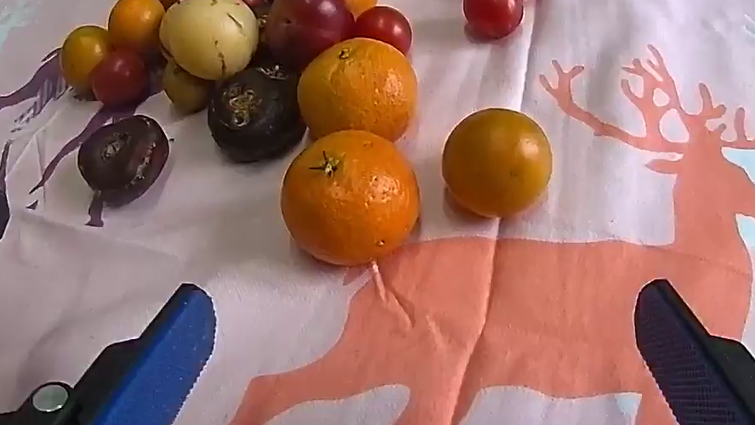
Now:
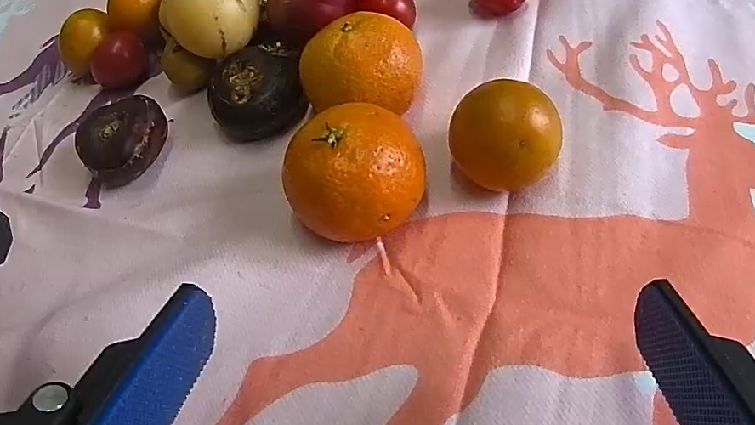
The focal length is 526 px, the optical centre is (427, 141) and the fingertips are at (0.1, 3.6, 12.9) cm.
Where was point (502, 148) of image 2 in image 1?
[494, 176]
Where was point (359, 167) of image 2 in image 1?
[354, 196]
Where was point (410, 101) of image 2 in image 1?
[405, 128]
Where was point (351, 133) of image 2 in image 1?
[347, 163]
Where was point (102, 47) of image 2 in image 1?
[103, 65]
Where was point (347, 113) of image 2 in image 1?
[343, 142]
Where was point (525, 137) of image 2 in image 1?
[516, 166]
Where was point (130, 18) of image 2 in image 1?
[131, 36]
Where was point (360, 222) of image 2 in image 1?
[356, 247]
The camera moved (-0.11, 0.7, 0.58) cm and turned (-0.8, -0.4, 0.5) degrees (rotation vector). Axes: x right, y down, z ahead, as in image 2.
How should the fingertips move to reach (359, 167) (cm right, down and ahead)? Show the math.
Same point in image 1: (354, 196)
Lens distortion: small
With the camera's turn undone = (354, 196) rotated by (0.8, 0.4, -0.5) degrees = (358, 189)
Disparity in y = 189 - 167 = 22 px
Pixels from centre = 189 - 141 = 48 px
Depth = (focal length * move down - pixels from centre * move ahead) / disparity = (526 * 0.7 - 48 * 0.58) / 22 = (368.2 - 27.84) / 22 = 340.36 / 22 = 15.5 cm
Right of the camera = (x - centre x) * depth / focal length = (359 - 427) * 15.5 / 526 = -2.0 cm
Down from the camera = (y - centre y) * depth / focal length = (167 - 141) * 15.5 / 526 = 0.8 cm
Offset = (right, down, depth) - fingertips = (-2.0, 0.8, 15.5) - (0.1, 3.6, 12.9) = (-2.1, -2.8, 2.6) cm
Between the fingers? no
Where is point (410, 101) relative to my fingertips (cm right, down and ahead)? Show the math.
Same point in image 1: (405, 128)
Lens distortion: small
With the camera's turn undone = (405, 128) rotated by (0.8, 0.4, -0.5) degrees = (409, 121)
Disparity in y = 121 - 101 = 20 px
Pixels from centre = 121 - 141 = -20 px
Depth = (focal length * move down - pixels from centre * move ahead) / disparity = (526 * 0.7 - (-20) * 0.58) / 20 = (368.2 - (-11.6)) / 20 = 379.8 / 20 = 19.0 cm
Right of the camera = (x - centre x) * depth / focal length = (410 - 427) * 19.0 / 526 = -0.6 cm
Down from the camera = (y - centre y) * depth / focal length = (101 - 141) * 19.0 / 526 = -1.4 cm
Offset = (right, down, depth) - fingertips = (-0.6, -1.4, 19.0) - (0.1, 3.6, 12.9) = (-0.7, -5.0, 6.1) cm
Between the fingers? no
